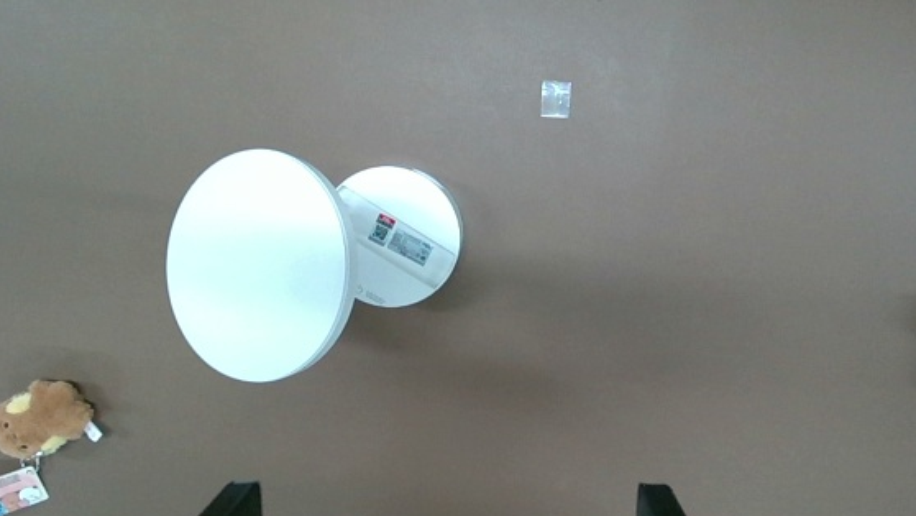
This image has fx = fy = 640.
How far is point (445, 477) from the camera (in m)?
0.591
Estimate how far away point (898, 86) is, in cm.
52.7
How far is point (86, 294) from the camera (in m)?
0.570
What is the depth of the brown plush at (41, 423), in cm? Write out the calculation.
Physical size ≈ 5.6 cm
Edge pixels: (23, 393), (57, 448)
Apparent size = √((57 - 23)² + (448 - 393)²) = 65 px
Depth = focal length × physical size / apparent size = 640 × 5.6 / 65 = 55.1 cm
